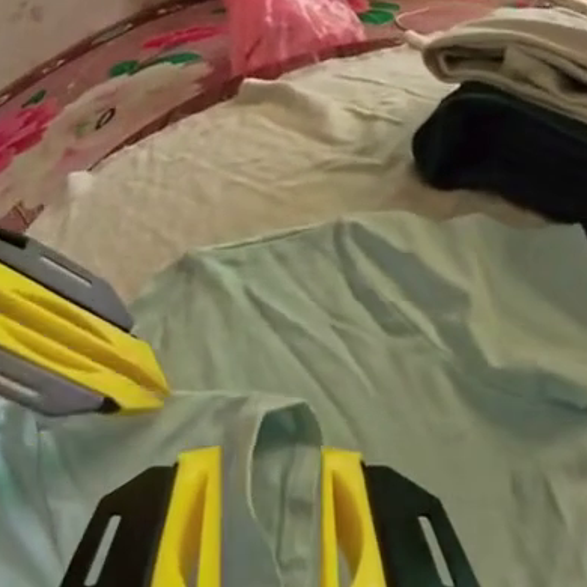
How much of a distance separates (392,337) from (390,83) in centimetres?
39.2

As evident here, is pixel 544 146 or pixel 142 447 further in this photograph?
pixel 544 146

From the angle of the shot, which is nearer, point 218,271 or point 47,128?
point 218,271

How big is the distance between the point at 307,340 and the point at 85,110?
3.352 ft

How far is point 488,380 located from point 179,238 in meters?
0.269

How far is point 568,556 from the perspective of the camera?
0.556 feet

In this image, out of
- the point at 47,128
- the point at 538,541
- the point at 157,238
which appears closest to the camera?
the point at 538,541

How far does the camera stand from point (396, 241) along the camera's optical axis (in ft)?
1.073

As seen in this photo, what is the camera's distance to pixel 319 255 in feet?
1.081

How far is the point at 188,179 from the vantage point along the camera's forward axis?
17.01 inches

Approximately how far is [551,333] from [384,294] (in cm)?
11.7

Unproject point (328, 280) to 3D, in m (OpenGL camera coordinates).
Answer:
(0.025, 0.010, -0.311)

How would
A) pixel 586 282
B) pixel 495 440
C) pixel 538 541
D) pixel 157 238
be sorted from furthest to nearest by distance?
pixel 157 238
pixel 586 282
pixel 495 440
pixel 538 541

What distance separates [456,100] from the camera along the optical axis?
1.100 feet

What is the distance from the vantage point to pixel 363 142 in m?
0.430

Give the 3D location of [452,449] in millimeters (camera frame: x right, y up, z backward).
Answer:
(91, -81, -218)

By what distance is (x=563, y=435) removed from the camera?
0.215m

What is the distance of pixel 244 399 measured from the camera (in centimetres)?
24.6

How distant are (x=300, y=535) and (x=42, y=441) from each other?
0.617 feet

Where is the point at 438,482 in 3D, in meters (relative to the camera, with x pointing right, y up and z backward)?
(0.081, -0.096, -0.207)

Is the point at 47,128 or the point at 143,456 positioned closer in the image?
the point at 143,456

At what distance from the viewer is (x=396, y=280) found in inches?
11.91

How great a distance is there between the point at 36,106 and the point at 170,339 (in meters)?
1.331
